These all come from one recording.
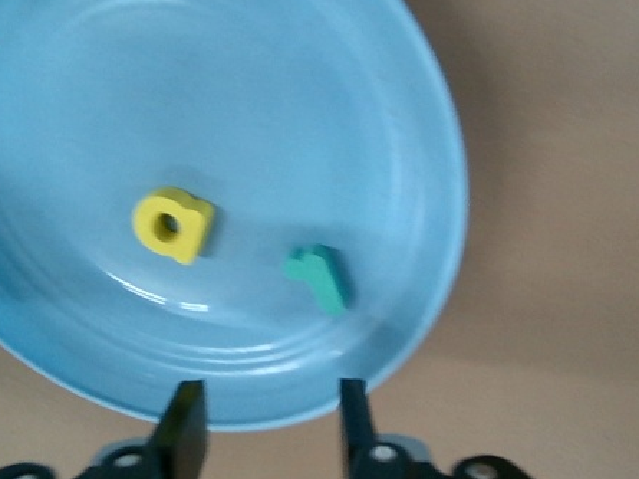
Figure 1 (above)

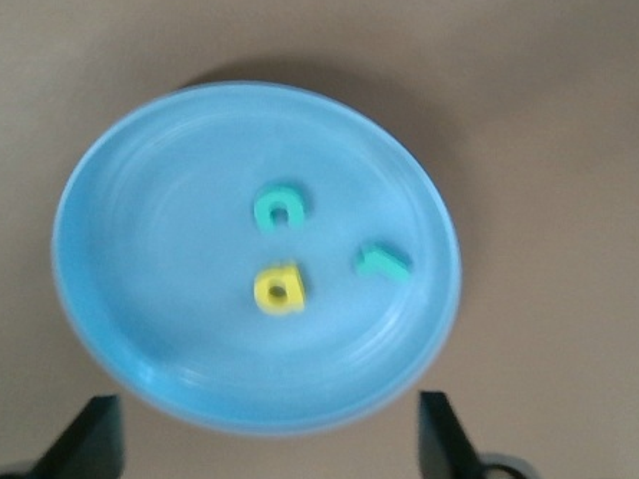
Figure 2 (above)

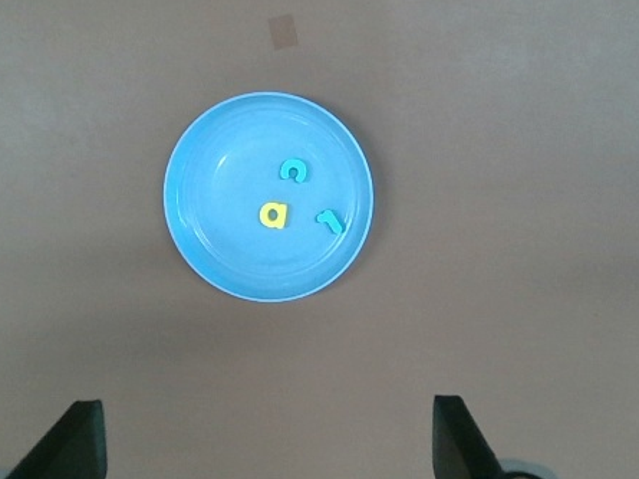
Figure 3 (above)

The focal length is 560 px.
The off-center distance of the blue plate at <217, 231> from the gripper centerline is 3.1 inches to the left.
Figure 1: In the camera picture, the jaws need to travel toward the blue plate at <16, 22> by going up.
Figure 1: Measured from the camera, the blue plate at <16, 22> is 6.9 inches away.
